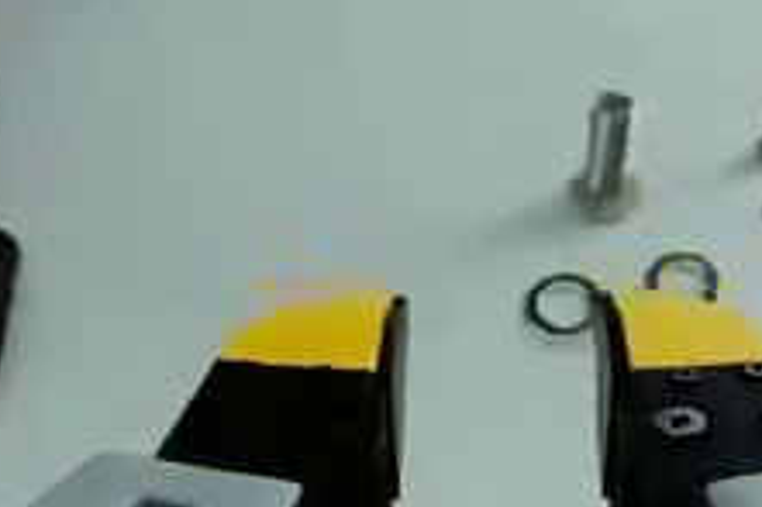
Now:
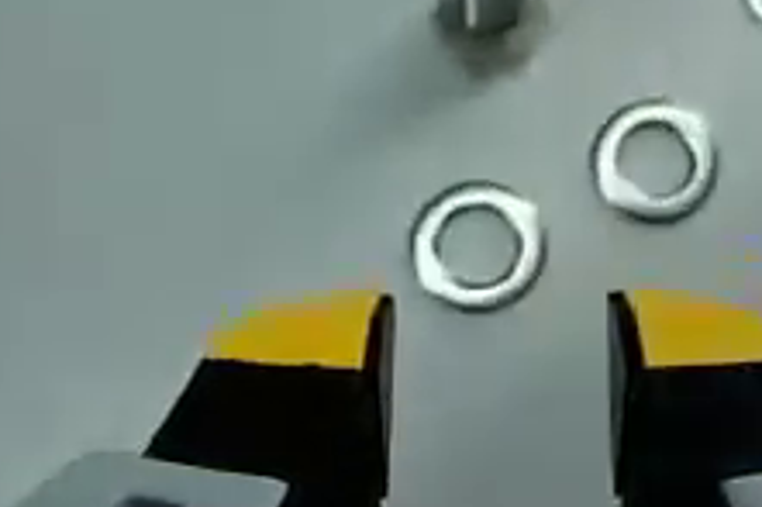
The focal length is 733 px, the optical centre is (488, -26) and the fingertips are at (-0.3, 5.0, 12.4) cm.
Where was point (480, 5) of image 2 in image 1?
[600, 170]
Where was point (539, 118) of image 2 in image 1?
[618, 255]
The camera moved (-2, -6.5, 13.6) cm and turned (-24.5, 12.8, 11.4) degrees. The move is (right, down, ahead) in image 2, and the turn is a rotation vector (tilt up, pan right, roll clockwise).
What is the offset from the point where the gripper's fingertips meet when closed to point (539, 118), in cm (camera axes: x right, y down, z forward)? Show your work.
Match in image 1: (618, 255)
Lens distortion: too large to triangulate
Estimated depth ≈ 20.8 cm
Right of the camera = (x - centre x) · depth / focal length = (539 - 488) · 20.8 / 733 = 1.4 cm
Down from the camera = (y - centre y) · depth / focal length = (118 - (-26)) · 20.8 / 733 = 4.1 cm
From the fingertips = (right, down, depth) - fingertips = (1.4, 4.1, 20.8) - (-0.3, 5.0, 12.4) = (1.7, -0.9, 8.4) cm
Between the fingers? no
